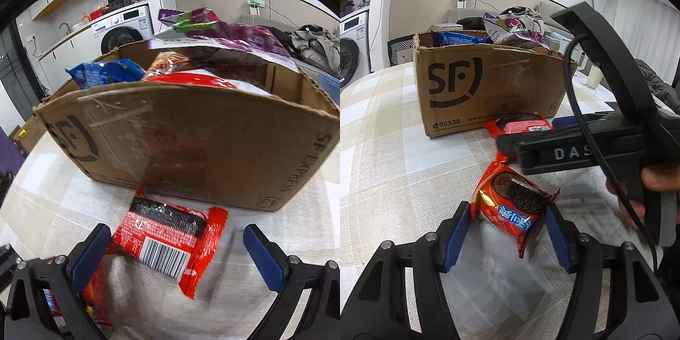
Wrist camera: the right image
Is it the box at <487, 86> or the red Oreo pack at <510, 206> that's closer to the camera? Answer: The nearer one is the red Oreo pack.
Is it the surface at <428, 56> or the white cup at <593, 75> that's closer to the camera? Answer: The nearer one is the surface at <428, 56>.
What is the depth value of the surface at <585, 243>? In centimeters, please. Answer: That's 7.0 cm.
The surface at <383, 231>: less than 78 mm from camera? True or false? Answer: False.
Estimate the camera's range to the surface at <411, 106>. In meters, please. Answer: Its depth is about 0.226 m.
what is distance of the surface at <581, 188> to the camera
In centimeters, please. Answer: I'd say 17.4 cm.
